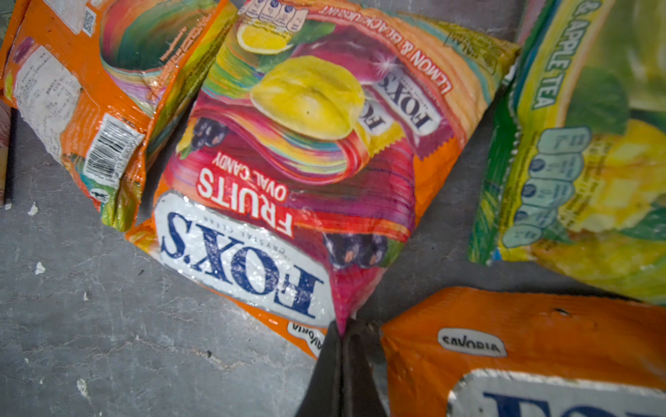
- The point at x=109, y=369: more than 8 cm from the lens or not?
[A] Yes
[B] No
- [A]
- Next: the point at x=355, y=205 or the point at x=120, y=58, which is closer to the camera?
[A] the point at x=120, y=58
[B] the point at x=355, y=205
- [B]
- Camera distance of the point at x=500, y=158?
[A] 8.4 cm
[B] 3.9 cm
- [A]
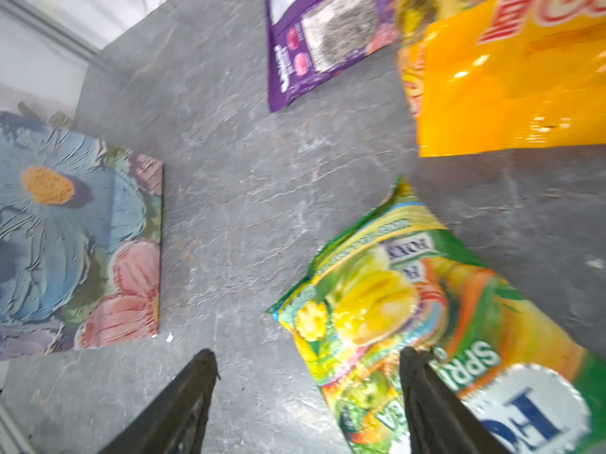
- The point at x=533, y=116: more than 7 cm from the lens or not?
[A] Yes
[B] No
- [A]
- Next: the point at x=379, y=199 or the point at x=32, y=113, which is closer to the camera?
[A] the point at x=32, y=113
[B] the point at x=379, y=199
- [B]
- Camera distance of the point at x=575, y=269?
[A] 6.5 cm
[B] 13.3 cm
- [B]
